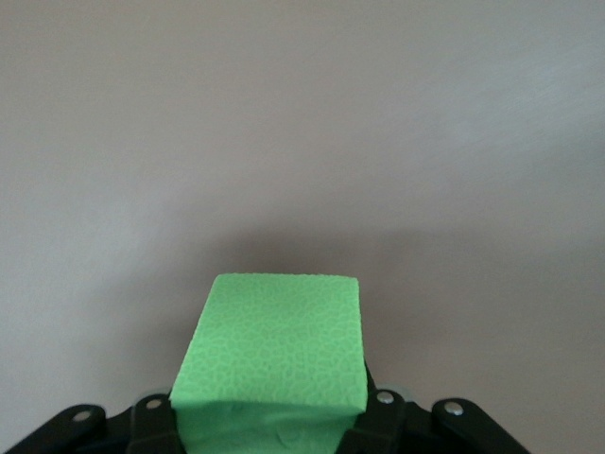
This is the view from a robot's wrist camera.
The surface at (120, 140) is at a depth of 30.0 centimetres.
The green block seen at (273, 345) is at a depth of 11.7 centimetres.
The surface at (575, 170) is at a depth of 23.3 centimetres.
